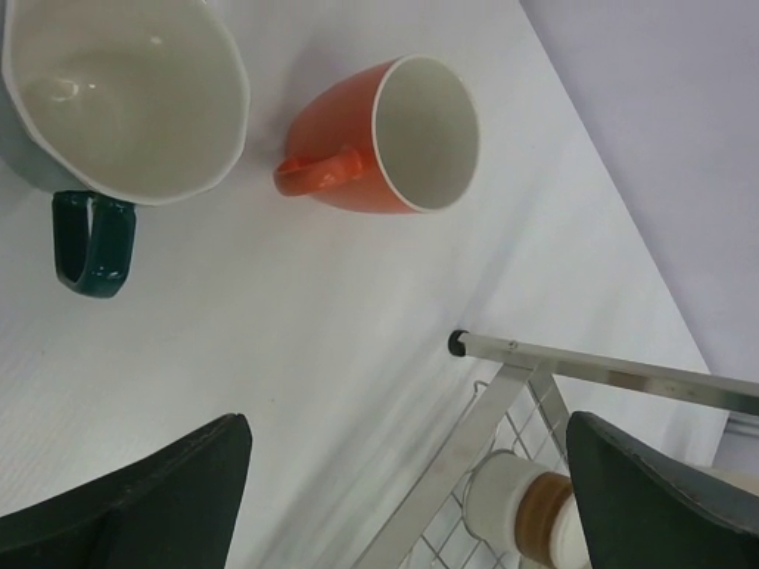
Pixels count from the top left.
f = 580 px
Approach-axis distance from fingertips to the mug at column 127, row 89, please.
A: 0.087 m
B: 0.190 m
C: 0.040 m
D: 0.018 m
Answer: B
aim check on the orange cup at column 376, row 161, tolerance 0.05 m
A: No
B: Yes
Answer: B
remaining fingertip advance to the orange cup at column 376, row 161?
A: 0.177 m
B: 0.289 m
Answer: A
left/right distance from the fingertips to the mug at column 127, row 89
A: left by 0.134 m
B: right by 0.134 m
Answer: A
